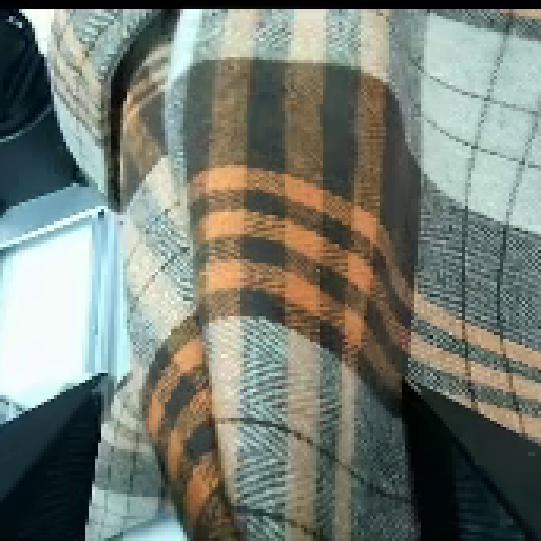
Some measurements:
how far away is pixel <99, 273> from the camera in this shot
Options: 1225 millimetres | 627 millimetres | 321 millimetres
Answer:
627 millimetres
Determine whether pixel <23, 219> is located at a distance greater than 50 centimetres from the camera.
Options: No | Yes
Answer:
Yes
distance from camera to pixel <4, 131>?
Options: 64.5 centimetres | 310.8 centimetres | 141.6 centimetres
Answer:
64.5 centimetres
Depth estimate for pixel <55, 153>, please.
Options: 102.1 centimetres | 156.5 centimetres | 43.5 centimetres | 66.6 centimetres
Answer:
66.6 centimetres
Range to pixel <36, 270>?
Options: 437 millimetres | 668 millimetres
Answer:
668 millimetres
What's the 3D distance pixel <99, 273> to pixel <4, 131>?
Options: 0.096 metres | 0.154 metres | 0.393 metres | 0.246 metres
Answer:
0.154 metres
